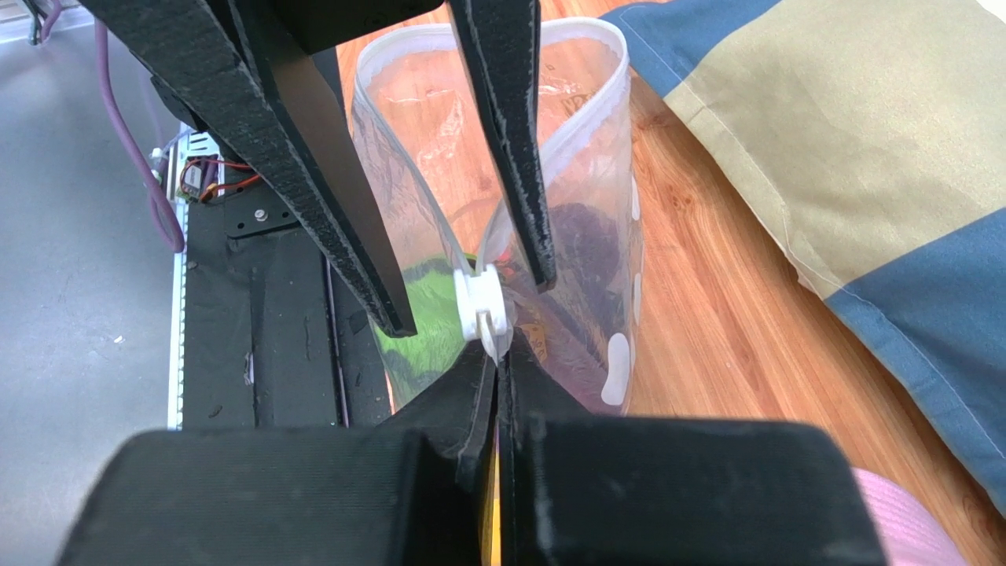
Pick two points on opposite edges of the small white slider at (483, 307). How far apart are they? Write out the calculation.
True span ≈ 1.9 cm
Edges: (477, 274), (492, 357)
Span in pixels = √((492 − 477)² + (357 − 274)²) = 84 px
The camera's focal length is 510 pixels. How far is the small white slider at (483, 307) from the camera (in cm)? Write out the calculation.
Depth = focal length × true span ÷ span in pixels = 510 × 1.9 ÷ 84 = 11.5 cm
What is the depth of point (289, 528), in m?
0.030
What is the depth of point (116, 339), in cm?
41.4
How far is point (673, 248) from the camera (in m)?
0.419
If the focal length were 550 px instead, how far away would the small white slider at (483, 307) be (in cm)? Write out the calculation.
Depth = focal length × true span ÷ span in pixels = 550 × 1.9 ÷ 84 = 12.4 cm
